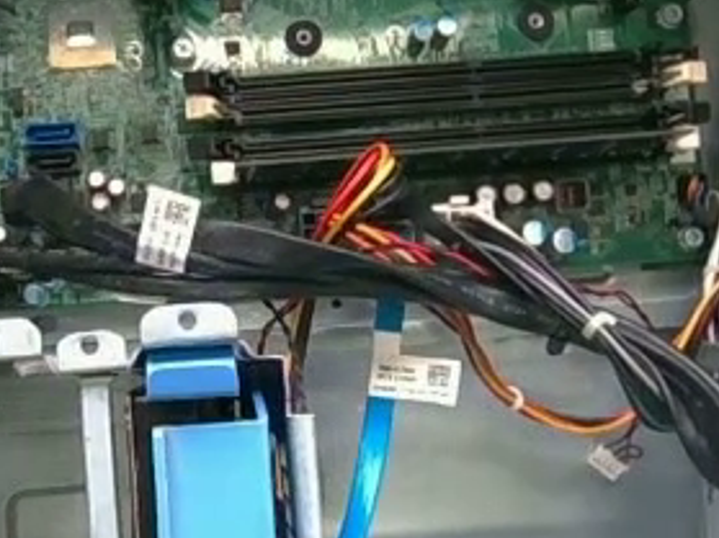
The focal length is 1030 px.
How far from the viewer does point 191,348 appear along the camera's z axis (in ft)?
0.602

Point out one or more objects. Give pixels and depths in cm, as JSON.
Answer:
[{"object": "disk", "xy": [217, 498], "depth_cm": 18.1}]

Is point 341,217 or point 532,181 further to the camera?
point 532,181

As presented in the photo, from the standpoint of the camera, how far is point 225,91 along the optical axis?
0.317 meters

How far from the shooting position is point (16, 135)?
1.036ft

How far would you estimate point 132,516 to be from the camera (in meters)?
0.183

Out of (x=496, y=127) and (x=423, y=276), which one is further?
(x=496, y=127)

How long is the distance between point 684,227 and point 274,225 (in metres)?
0.131

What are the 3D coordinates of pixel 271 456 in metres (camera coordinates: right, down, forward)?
(-0.016, 0.035, 0.188)

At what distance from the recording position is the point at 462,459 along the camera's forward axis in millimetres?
348

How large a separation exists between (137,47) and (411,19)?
3.48 inches

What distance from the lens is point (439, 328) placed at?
339 mm

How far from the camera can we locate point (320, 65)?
0.335 m

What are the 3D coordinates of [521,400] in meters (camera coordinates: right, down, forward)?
(0.049, 0.041, 0.330)

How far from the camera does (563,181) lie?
1.110 ft

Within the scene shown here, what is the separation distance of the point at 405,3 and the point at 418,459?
0.149 meters

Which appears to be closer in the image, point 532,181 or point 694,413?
point 694,413

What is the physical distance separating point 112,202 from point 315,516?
158 mm
